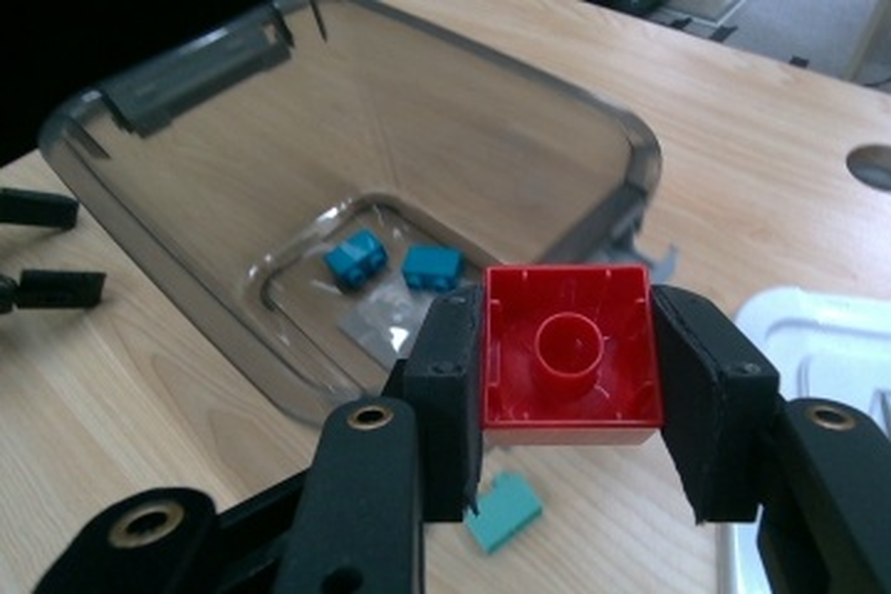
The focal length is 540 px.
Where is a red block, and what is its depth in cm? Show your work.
Pixel: (602, 382)
Endpoints: (572, 266), (572, 444)
Apparent span = 444 - 266 = 178 px
Physical span ≈ 3.3 cm
Distance from the camera = focal length × physical span / apparent span = 540 × 3.3 / 178 = 10.0 cm
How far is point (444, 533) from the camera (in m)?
0.24
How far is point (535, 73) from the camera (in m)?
0.23
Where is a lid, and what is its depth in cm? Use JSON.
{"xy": [332, 122], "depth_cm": 33.5}
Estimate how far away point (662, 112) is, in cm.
41.3
